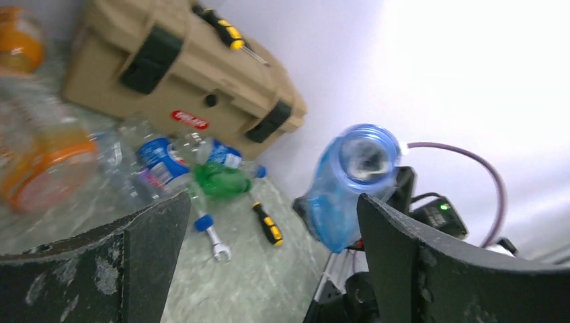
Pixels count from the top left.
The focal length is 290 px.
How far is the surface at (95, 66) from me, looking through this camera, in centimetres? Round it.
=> About 43 centimetres.
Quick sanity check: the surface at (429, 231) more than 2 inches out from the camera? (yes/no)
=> Yes.
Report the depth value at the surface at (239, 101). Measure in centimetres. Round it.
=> About 54 centimetres.
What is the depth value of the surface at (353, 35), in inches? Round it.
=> About 28 inches.
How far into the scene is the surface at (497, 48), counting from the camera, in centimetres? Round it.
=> About 62 centimetres.
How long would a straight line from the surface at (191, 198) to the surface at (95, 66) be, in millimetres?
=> About 252 millimetres.
